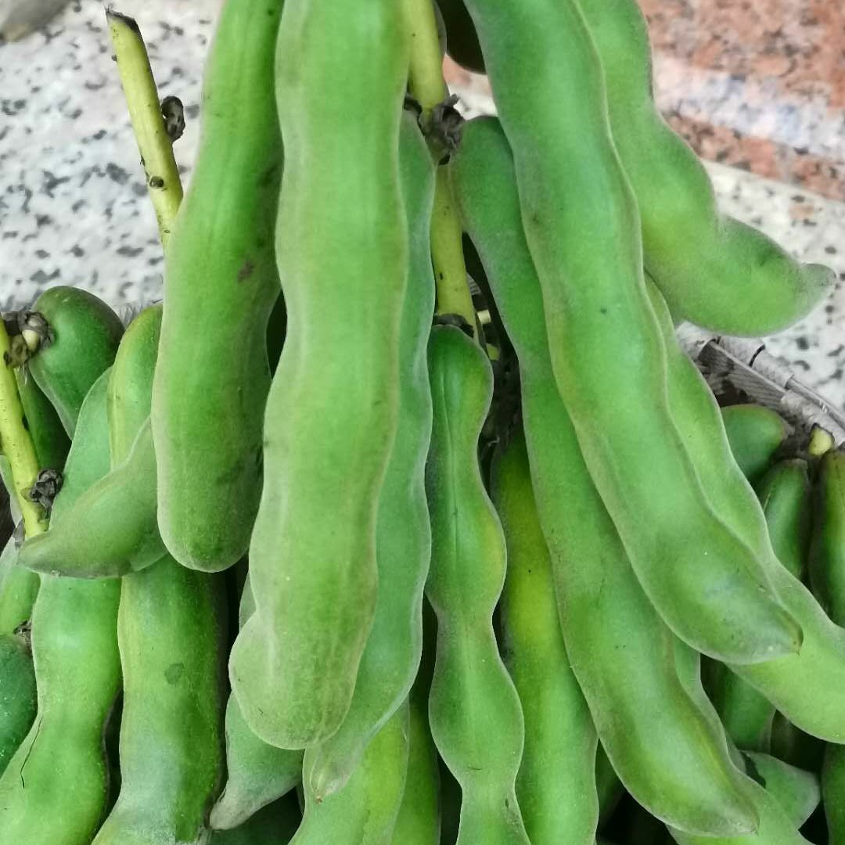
Q: Tell me the actual length of the green bean pod at <591, 545>. [centimeters] Round it. Use a full sentence.
A: Lengthwise, the green bean pod at <591, 545> comes in at around 14 centimetres.
Q: Give me the depth of the yellow-green stem at <146, 120>. [centimeters] Round it. Use a full sentence.
A: Seen from the camera, the yellow-green stem at <146, 120> lies at a depth of 31 centimetres.
